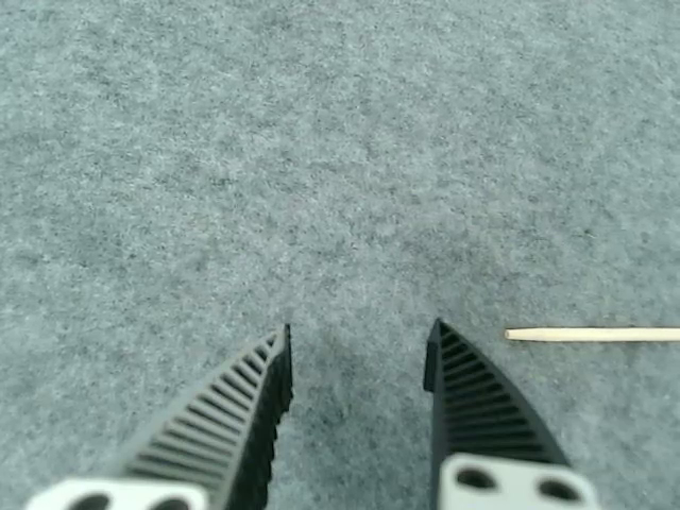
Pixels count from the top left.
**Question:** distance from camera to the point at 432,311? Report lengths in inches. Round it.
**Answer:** 7

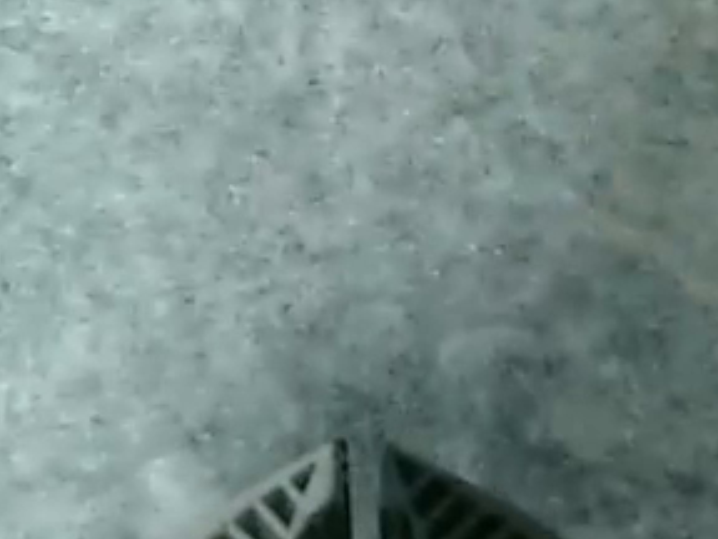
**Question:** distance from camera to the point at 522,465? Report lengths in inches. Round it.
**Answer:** 5

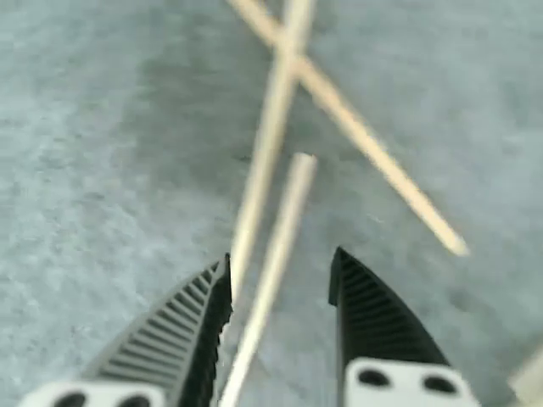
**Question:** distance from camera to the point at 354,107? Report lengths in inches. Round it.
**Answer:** 6

